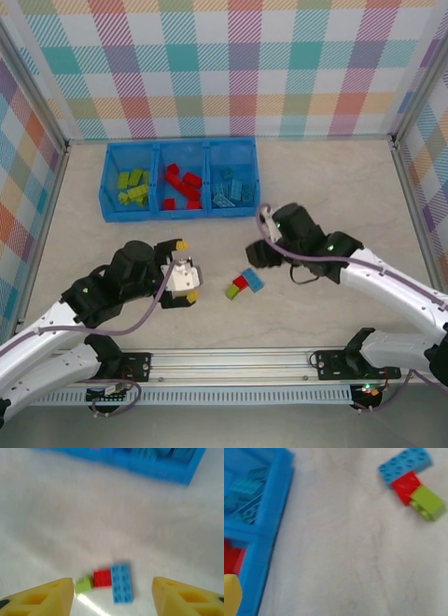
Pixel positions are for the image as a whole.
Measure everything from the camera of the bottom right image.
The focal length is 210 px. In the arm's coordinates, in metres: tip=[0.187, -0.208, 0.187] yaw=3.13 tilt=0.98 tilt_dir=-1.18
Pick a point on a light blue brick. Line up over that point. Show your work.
Light blue brick: at (405, 464)
Spot straight below the gripper: (426, 593)
Offset right in the image ≈ 0.001 m
Offset up in the image ≈ 0.152 m
Image right, in the arm's axes = (cos(yaw), sin(yaw)) = (cos(3.13), sin(3.13)) = (-1.000, 0.012)
Image up, in the arm's axes = (-sin(yaw), cos(yaw)) = (-0.012, -1.000)
Move = offset right · image right + offset up · image up = 0.001 · (-1.000, 0.012) + 0.152 · (-0.012, -1.000) = (-0.003, -0.152) m
Goal = tip + move = (0.187, -0.208) + (-0.003, -0.152) = (0.184, -0.360) m
Distance to move = √((-0.003)² + (-0.152)²) = 0.152 m
Lined up before the move (within 0.02 m)? 0.152 ≥ 0.02, so no
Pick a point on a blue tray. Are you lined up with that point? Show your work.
Blue tray: at (267, 537)
Spot straight below the gripper: (426, 593)
Offset right in the image ≈ -0.220 m
Offset up in the image ≈ 0.082 m
Image right, in the arm's axes = (cos(yaw), sin(yaw)) = (cos(3.13), sin(3.13)) = (-1.000, 0.012)
Image up, in the arm's axes = (-sin(yaw), cos(yaw)) = (-0.012, -1.000)
Move = offset right · image right + offset up · image up = -0.220 · (-1.000, 0.012) + 0.082 · (-0.012, -1.000) = (0.219, -0.085) m
Goal = tip + move = (0.187, -0.208) + (0.219, -0.085) = (0.406, -0.293) m
Distance to move = √(0.219² + (-0.085)²) = 0.235 m
Lined up (within 0.02 m)? 0.235 ≥ 0.02, so no
